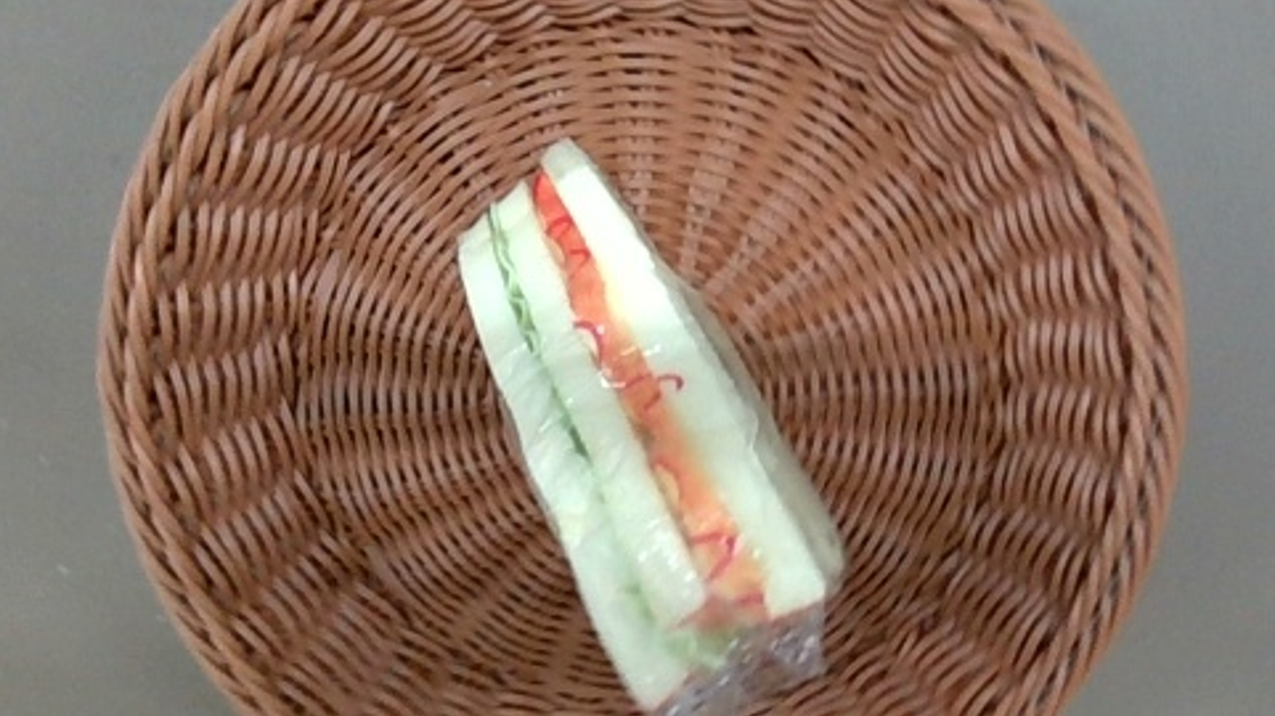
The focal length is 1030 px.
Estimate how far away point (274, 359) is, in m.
0.312
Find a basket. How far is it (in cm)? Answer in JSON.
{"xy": [292, 579], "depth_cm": 31.6}
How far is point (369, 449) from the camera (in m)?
0.324
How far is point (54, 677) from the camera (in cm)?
35.8
